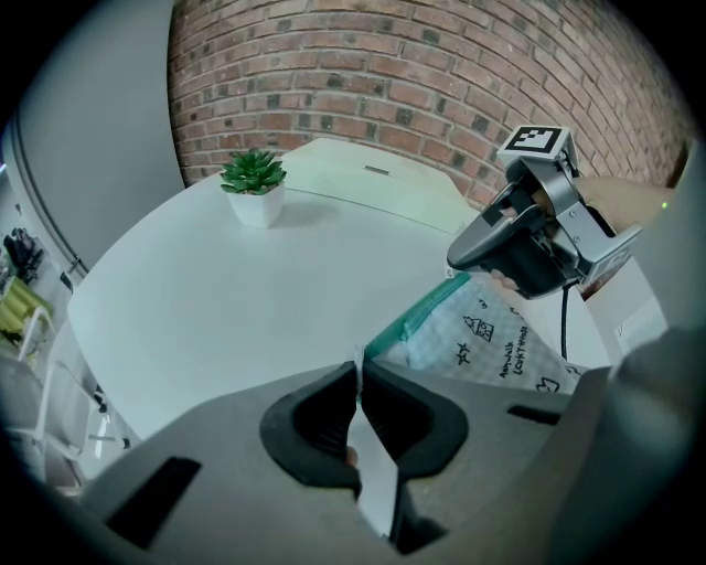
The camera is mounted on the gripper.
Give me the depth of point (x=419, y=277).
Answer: 182 mm
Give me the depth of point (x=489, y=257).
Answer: 145 mm
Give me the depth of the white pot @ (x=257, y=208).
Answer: 157 mm
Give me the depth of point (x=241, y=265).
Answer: 147 mm
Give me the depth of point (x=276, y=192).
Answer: 168 mm
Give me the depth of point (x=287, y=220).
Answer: 203 mm
